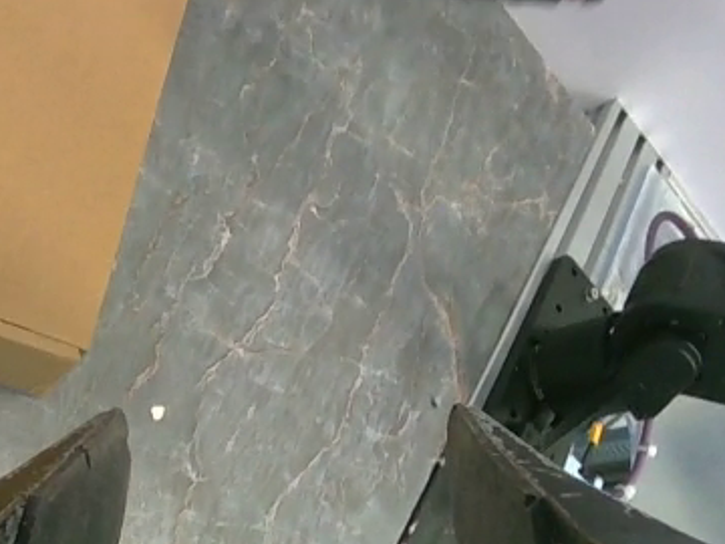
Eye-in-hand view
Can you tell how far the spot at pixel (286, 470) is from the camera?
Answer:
That's 15.4 in.
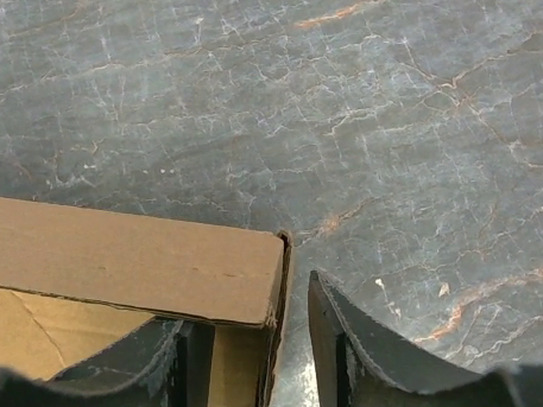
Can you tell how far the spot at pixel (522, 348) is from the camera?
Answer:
That's 13.0 in.
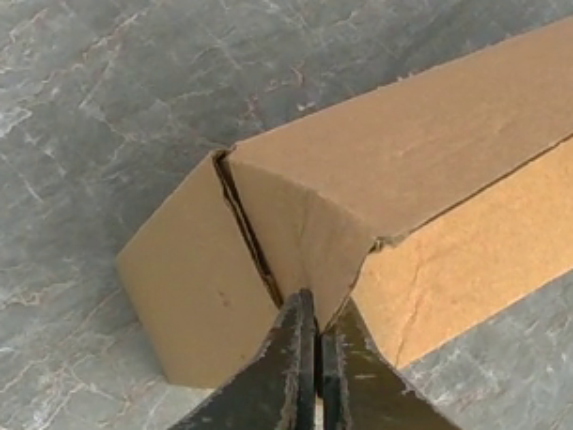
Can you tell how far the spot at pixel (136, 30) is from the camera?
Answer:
That's 13.7 in.
